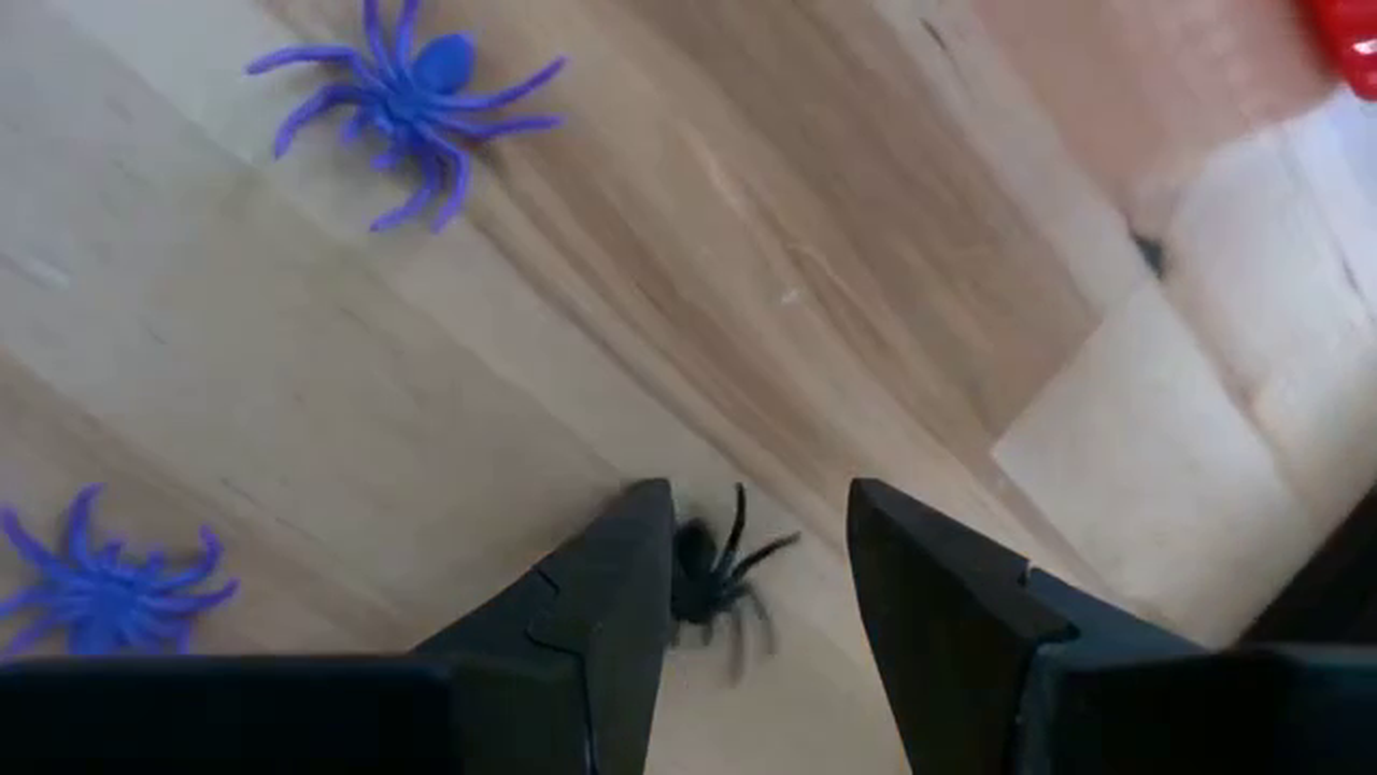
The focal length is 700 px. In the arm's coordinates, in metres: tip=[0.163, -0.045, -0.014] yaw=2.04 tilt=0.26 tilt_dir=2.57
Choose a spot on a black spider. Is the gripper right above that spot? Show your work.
Black spider: at (721, 571)
Where the gripper would land: (754, 490)
Gap right in the picture: about -0.005 m
Gap up in the picture: about -0.014 m
Picture right, in the arm's axes = (cos(yaw), sin(yaw)) = (cos(2.04), sin(2.04)) = (-0.452, 0.892)
Picture up, in the arm's axes = (-sin(yaw), cos(yaw)) = (-0.892, -0.452)
Move = gap right * picture right + gap up * picture up = -0.005 * (-0.452, 0.892) + (-0.014) * (-0.892, -0.452) = (0.015, 0.002) m
Target = tip + move = (0.163, -0.045) + (0.015, 0.002) = (0.178, -0.043) m
Length of the move = sqrt(0.015^2 + 0.002^2) = 0.015 m
Lined up (within 0.02 m)? 0.015 < 0.02, so yes
